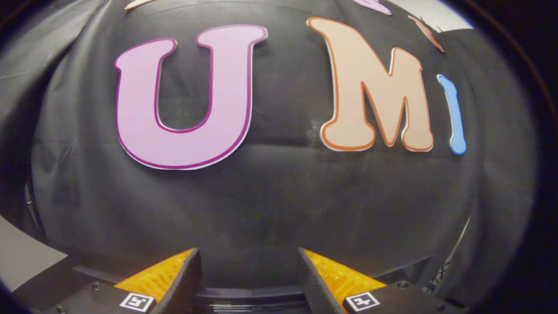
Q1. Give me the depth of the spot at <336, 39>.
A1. 300 mm

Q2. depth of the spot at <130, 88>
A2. 263 mm

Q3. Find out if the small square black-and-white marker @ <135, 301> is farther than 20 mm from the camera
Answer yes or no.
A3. yes

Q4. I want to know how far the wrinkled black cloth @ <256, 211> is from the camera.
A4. 293 mm

